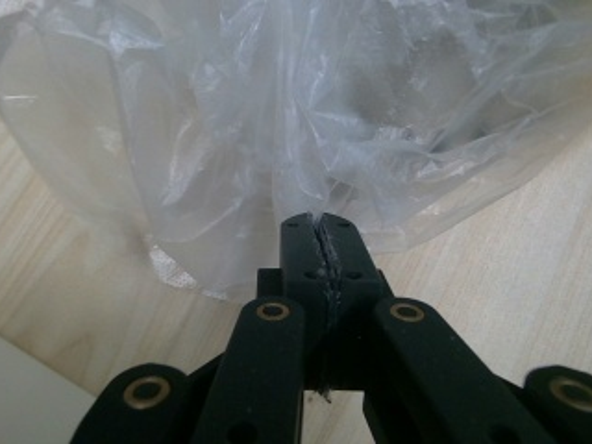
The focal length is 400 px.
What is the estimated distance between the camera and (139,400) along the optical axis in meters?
0.054

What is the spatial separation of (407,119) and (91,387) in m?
0.143

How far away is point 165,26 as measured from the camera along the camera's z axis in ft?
0.512

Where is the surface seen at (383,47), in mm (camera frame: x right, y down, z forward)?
(32, -64, 148)

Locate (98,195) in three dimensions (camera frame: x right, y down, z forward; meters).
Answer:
(-0.072, -0.010, 0.144)

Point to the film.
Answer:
(350, 102)

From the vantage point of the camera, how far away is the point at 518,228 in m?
0.139

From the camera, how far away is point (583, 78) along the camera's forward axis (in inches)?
5.31

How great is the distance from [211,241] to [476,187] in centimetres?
8.8

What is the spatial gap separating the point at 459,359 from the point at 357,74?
11.3 centimetres

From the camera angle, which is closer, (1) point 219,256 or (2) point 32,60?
(1) point 219,256

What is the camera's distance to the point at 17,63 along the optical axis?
0.514 ft

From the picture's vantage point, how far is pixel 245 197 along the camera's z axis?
137mm

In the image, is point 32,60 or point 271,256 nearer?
point 271,256

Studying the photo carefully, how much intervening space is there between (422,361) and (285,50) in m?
0.121

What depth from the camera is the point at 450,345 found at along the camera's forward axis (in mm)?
64

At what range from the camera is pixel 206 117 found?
0.146 m
